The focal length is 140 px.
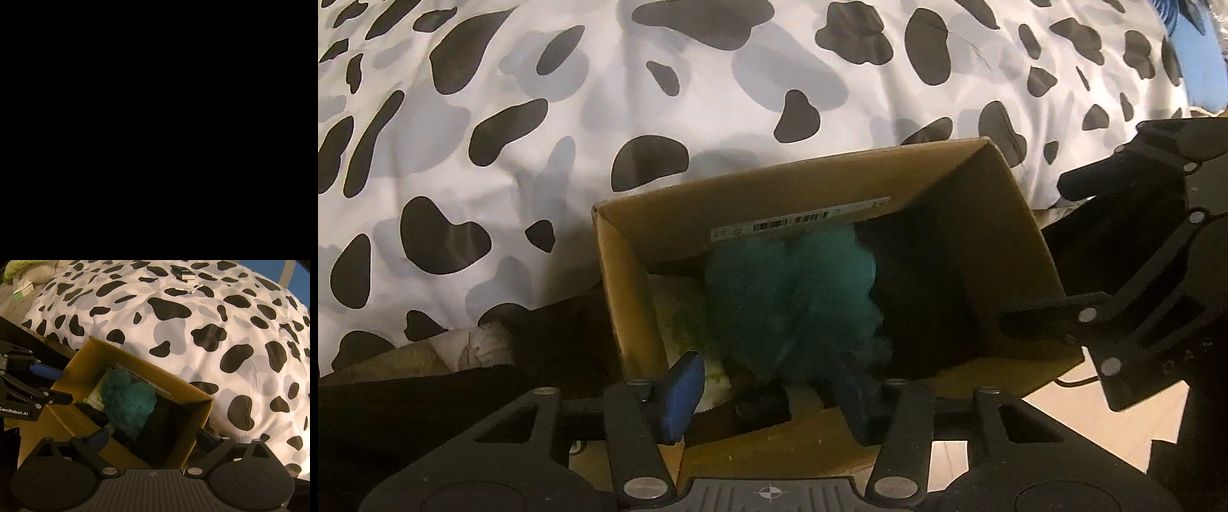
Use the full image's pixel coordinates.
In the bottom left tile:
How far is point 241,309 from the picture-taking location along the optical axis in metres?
0.27

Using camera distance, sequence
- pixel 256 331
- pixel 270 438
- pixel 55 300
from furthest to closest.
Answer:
pixel 55 300 > pixel 256 331 > pixel 270 438

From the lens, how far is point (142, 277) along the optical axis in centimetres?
33.8

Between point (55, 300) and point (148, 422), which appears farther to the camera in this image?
point (55, 300)

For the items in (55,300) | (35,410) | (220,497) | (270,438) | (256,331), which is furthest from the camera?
(55,300)

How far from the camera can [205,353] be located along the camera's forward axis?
0.25m

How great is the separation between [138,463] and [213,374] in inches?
8.09

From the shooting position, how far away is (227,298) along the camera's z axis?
0.29 meters

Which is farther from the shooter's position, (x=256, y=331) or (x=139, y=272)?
(x=139, y=272)

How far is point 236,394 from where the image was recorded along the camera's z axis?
229 mm

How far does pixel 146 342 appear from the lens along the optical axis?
0.27 m

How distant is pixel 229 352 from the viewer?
0.781 feet

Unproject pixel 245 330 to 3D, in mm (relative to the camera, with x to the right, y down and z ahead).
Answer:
(205, -143, 249)

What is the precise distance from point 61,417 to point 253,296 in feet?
2.01

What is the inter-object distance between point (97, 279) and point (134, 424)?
493mm

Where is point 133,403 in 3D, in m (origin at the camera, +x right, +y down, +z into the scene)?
(-0.037, 0.017, 0.268)

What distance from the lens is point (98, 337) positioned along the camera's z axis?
1.013ft

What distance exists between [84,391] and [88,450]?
0.29m

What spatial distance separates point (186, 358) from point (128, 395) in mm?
128

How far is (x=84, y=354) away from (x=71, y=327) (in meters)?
0.17

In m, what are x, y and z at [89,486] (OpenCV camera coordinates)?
(-0.024, 0.034, 0.043)

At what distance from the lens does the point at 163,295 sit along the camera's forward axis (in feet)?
0.99

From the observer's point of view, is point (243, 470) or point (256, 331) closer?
point (243, 470)
